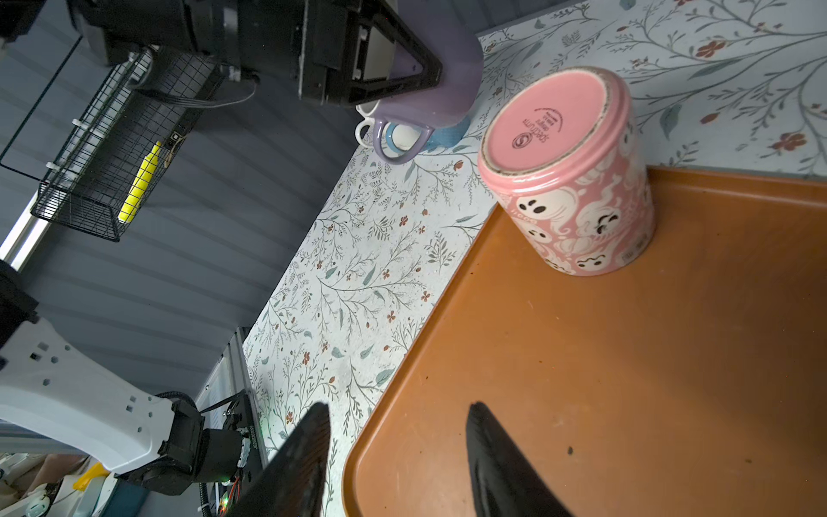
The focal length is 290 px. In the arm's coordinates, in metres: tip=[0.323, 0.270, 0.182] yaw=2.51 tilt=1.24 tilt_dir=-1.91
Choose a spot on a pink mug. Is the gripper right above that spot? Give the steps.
Pink mug: pixel (561, 164)
Where the gripper would land: (554, 454)
Error right in the image ≈ 0.075 m
Error up in the image ≈ 0.107 m
Image right, in the arm's axes = (cos(yaw), sin(yaw)) = (cos(2.51), sin(2.51)) = (-0.807, 0.590)
Image up, in the arm's axes = (-sin(yaw), cos(yaw)) = (-0.590, -0.807)
Move = error right × image right + error up × image up = 0.075 × (-0.807, 0.590) + 0.107 × (-0.590, -0.807) = (-0.124, -0.042) m
Target = tip + move = (0.323, 0.270) + (-0.124, -0.042) = (0.199, 0.228) m
Length of the move = √((-0.124)² + (-0.042)²) = 0.131 m
Lined up (within 0.02 m)? 0.131 ≥ 0.02, so no
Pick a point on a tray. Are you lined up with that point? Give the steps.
Tray: pixel (659, 367)
Where the gripper would land: (554, 454)
Error right in the image ≈ 0.077 m
Error up in the image ≈ 0.037 m
Image right, in the arm's axes = (cos(yaw), sin(yaw)) = (cos(2.51), sin(2.51)) = (-0.807, 0.590)
Image up, in the arm's axes = (-sin(yaw), cos(yaw)) = (-0.590, -0.807)
Move = error right × image right + error up × image up = 0.077 × (-0.807, 0.590) + 0.037 × (-0.590, -0.807) = (-0.084, 0.016) m
Target = tip + move = (0.323, 0.270) + (-0.084, 0.016) = (0.239, 0.286) m
Length of the move = √((-0.084)² + 0.016²) = 0.086 m
Lined up (within 0.02 m)? 0.086 ≥ 0.02, so no
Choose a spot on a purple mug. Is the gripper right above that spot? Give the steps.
Purple mug: pixel (432, 108)
Where the gripper would land: (554, 454)
Error right in the image ≈ 0.013 m (as if seen from straight overhead; perspective puts the point's pixel left of the landing spot)
Error up in the image ≈ 0.219 m
Image right, in the arm's axes = (cos(yaw), sin(yaw)) = (cos(2.51), sin(2.51)) = (-0.807, 0.590)
Image up, in the arm's axes = (-sin(yaw), cos(yaw)) = (-0.590, -0.807)
Move = error right × image right + error up × image up = 0.013 × (-0.807, 0.590) + 0.219 × (-0.590, -0.807) = (-0.140, -0.169) m
Target = tip + move = (0.323, 0.270) + (-0.140, -0.169) = (0.183, 0.101) m
Length of the move = √((-0.140)² + (-0.169)²) = 0.219 m
Lined up (within 0.02 m)? 0.219 ≥ 0.02, so no
